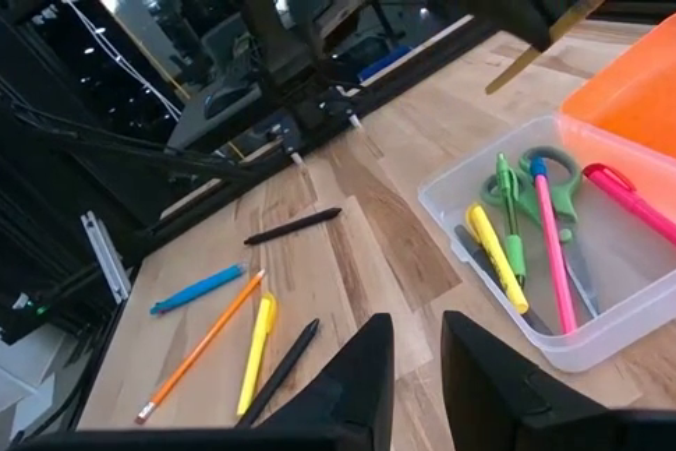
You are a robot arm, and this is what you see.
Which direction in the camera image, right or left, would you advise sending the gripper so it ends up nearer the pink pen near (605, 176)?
Right.
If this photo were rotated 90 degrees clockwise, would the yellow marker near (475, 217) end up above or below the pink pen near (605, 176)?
Above.
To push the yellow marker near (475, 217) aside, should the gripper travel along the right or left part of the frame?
Right.
